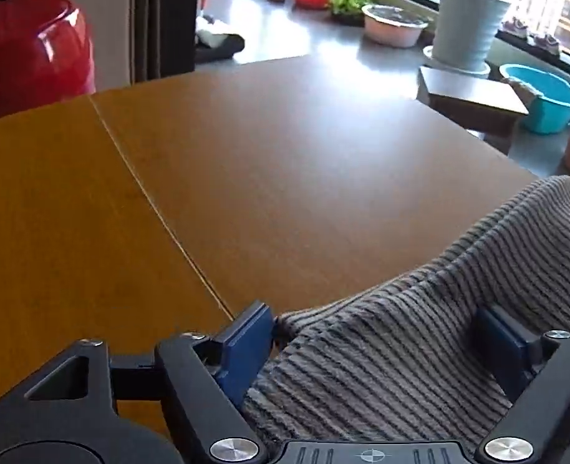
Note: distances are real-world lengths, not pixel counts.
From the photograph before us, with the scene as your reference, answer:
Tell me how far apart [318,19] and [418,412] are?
8.613 ft

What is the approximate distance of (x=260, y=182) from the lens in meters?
0.29

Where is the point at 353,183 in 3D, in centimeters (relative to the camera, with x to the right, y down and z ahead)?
(4.4, -3.1, 30.2)

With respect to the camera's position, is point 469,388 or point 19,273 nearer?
point 469,388

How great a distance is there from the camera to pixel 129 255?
23.6 centimetres

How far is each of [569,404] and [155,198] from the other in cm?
24.7

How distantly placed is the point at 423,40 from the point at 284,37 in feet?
2.42

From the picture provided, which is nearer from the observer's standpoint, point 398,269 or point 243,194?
point 398,269

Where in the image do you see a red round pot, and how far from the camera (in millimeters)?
(2, 58), 407 millimeters

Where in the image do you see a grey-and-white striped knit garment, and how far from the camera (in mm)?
(526, 264), 143 mm

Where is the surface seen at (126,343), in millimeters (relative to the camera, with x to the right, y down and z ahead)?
(-72, 49, 196)

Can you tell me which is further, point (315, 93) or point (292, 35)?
point (292, 35)

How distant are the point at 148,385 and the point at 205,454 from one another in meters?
0.03

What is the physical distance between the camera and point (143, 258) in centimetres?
23.6

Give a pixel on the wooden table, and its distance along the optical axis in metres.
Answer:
[245, 164], 0.308 metres

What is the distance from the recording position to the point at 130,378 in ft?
0.30

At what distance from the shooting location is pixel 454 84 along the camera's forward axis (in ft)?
4.33

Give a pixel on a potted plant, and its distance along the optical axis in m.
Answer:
(473,24), 1.710 m

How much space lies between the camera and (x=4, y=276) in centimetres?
21.4

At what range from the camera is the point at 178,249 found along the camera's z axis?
0.24m

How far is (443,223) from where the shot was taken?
0.28 meters
